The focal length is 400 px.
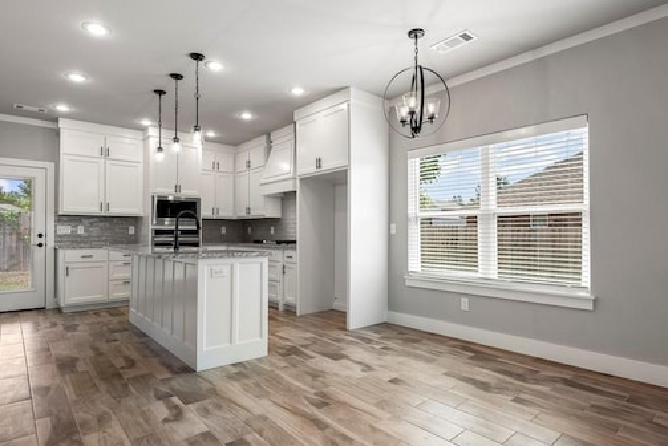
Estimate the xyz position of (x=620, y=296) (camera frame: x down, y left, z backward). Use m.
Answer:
(0.56, -2.16, -3.04)

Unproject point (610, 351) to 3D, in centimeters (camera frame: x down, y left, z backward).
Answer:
(98, -211, -307)

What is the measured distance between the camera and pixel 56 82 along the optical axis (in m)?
4.18

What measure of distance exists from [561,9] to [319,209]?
11.0 ft

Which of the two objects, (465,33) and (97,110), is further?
(97,110)

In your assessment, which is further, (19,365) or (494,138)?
(494,138)

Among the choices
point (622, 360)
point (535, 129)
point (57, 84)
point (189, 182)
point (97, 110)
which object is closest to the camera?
point (622, 360)

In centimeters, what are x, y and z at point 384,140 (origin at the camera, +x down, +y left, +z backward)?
(-98, -60, -479)

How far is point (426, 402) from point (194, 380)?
1649 mm

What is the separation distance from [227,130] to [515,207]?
170 inches

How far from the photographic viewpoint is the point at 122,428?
6.98 feet

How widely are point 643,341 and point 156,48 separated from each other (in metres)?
4.48

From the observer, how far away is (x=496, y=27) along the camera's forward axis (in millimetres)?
3167

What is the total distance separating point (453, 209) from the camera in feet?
13.7

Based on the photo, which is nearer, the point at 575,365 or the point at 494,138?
the point at 575,365

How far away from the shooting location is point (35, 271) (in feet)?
17.8

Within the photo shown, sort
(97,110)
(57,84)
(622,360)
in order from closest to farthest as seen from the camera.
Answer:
(622,360) < (57,84) < (97,110)

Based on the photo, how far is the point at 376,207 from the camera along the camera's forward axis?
4.66m

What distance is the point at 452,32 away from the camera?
3.23 m

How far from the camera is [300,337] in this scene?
405 cm

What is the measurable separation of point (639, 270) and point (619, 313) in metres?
0.36

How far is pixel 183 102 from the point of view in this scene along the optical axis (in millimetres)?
4849

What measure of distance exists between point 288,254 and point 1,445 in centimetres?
373
